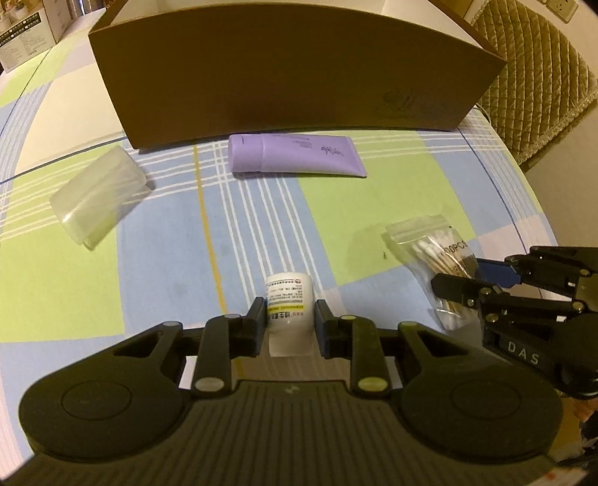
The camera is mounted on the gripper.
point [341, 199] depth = 21.3 cm
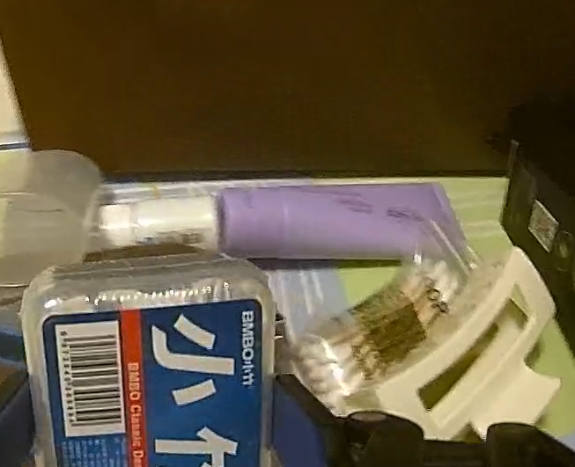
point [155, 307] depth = 13.0 cm
